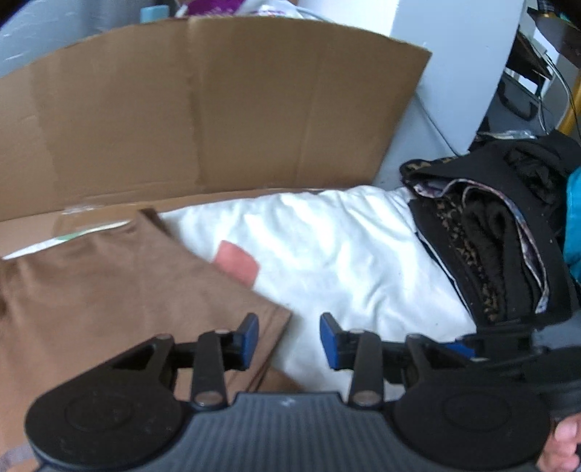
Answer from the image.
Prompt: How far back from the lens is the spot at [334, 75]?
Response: Approximately 8 in.

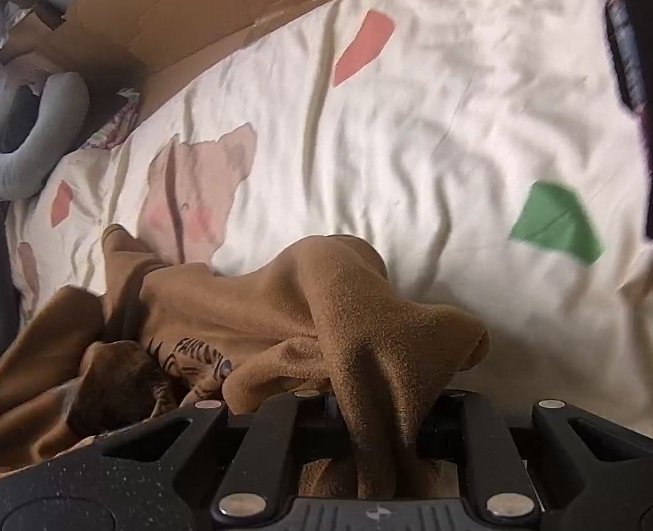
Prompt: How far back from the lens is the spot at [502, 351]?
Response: Approximately 8 in.

